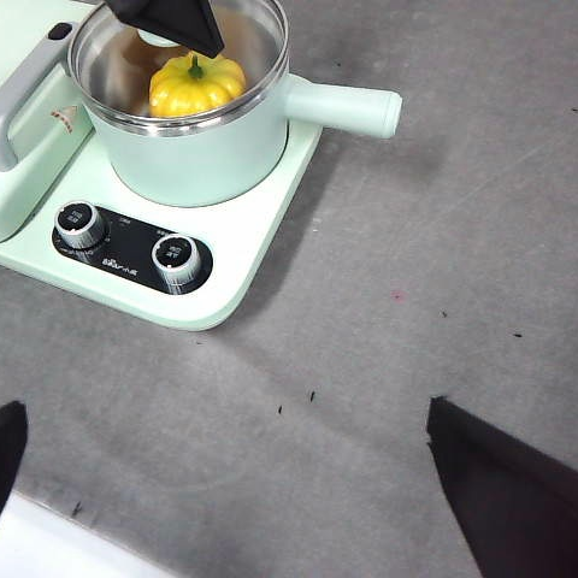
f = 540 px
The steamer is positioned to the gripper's left.
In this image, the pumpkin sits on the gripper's left.
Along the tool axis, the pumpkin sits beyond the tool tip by 34cm.
